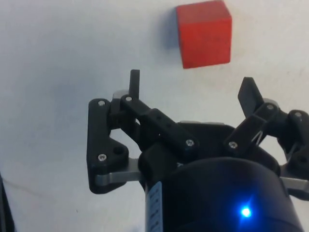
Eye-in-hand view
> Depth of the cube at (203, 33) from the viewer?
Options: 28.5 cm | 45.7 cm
28.5 cm
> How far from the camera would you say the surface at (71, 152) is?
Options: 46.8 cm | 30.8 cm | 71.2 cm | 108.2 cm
46.8 cm
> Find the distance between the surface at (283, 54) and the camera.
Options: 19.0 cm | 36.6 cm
36.6 cm
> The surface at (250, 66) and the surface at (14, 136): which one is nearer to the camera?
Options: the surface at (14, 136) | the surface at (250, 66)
the surface at (250, 66)
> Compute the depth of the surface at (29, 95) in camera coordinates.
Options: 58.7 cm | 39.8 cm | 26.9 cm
39.8 cm
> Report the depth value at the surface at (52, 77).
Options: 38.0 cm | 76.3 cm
38.0 cm
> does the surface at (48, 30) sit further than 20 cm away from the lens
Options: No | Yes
Yes
